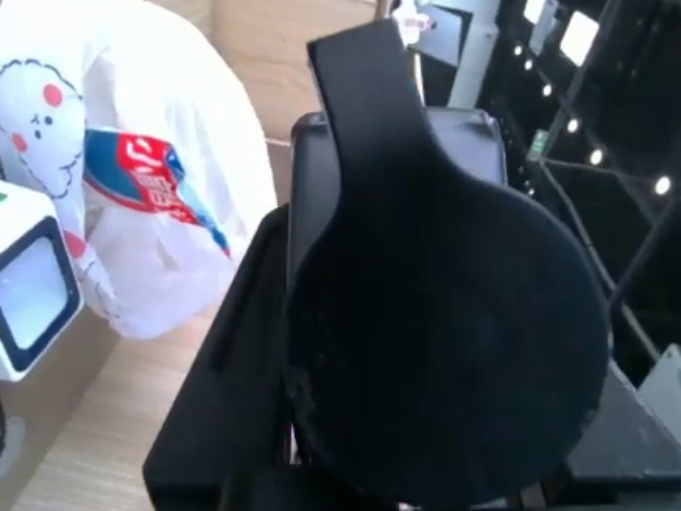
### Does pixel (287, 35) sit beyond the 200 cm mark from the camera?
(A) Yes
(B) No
B

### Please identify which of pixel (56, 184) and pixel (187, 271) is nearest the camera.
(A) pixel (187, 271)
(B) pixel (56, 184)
B

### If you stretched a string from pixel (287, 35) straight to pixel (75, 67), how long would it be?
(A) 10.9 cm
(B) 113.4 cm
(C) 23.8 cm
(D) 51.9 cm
D

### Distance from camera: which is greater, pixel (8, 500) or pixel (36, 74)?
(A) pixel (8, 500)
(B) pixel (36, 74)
A

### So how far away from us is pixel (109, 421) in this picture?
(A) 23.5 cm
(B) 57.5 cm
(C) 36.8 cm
B

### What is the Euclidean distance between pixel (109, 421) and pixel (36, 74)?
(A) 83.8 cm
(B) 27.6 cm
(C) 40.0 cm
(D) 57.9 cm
C

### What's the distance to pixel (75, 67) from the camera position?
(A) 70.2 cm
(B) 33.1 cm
B

